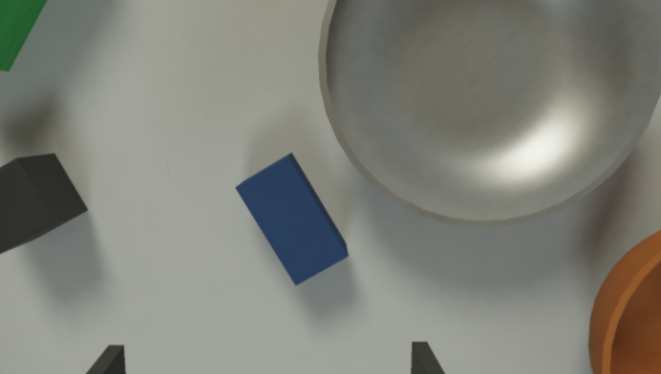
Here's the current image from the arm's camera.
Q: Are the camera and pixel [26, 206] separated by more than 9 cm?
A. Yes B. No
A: A. Yes
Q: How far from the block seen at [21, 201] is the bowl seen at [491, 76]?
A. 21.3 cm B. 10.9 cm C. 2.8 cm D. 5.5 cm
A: A. 21.3 cm
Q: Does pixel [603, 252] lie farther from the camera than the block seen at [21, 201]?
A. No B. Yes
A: B. Yes
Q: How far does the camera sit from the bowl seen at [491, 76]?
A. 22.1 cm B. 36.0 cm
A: A. 22.1 cm
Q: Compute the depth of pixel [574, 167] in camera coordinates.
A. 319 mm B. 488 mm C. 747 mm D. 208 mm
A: D. 208 mm
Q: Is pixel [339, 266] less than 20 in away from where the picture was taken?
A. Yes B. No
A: A. Yes
